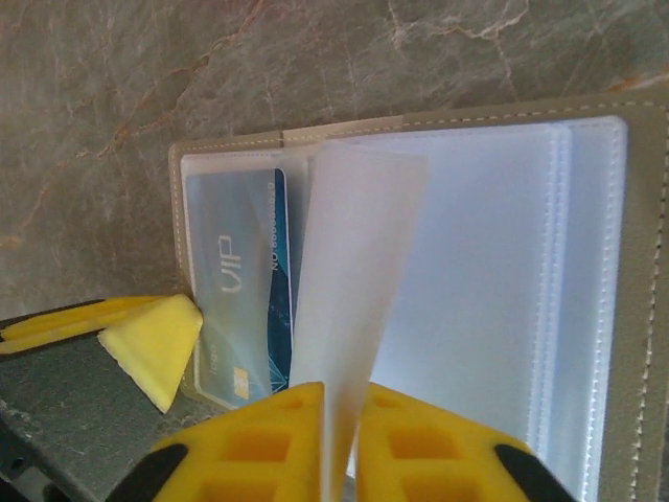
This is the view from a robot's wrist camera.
<question>In the left-right direction, how far is the credit card at (235, 209) from the fingers in millimeters?</question>
<answer>left: 38 millimetres</answer>
<question>Tell me the distance between the camera and the credit card at (235, 209). Use millimeters.</question>
<answer>149 millimetres</answer>
